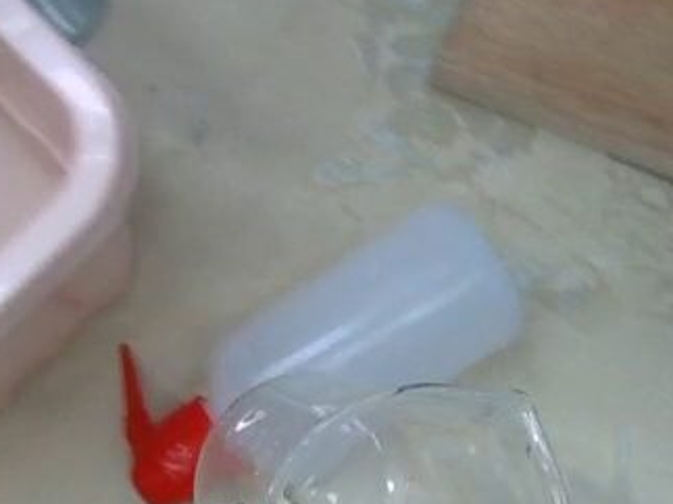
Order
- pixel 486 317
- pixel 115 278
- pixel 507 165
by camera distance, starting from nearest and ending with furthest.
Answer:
pixel 486 317 < pixel 115 278 < pixel 507 165

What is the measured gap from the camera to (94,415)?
1.159 feet

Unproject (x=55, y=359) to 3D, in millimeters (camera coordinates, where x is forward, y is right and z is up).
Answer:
(357, -114, -43)

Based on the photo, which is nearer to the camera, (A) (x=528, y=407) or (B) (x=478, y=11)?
(A) (x=528, y=407)

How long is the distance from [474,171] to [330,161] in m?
0.059

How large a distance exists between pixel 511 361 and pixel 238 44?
175mm

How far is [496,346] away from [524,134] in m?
0.101

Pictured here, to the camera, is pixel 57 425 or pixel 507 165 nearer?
pixel 57 425

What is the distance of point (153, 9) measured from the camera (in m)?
0.394

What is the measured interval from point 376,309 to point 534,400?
0.088 m

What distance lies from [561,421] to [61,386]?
0.651ft

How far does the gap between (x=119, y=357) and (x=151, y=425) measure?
3.6cm

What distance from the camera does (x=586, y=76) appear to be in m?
0.375

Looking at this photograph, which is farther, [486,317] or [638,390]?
[638,390]

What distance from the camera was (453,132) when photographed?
0.383m

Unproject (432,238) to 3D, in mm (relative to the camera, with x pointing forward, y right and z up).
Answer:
(319, 33, 4)

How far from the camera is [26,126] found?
14.64 inches

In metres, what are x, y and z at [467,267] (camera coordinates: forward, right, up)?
(0.313, 0.044, -0.006)

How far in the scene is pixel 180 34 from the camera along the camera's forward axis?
391mm

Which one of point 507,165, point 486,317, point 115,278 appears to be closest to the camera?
point 486,317

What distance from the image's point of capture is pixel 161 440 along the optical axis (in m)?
0.312

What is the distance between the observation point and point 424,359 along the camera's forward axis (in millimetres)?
314

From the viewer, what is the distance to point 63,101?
22.9cm
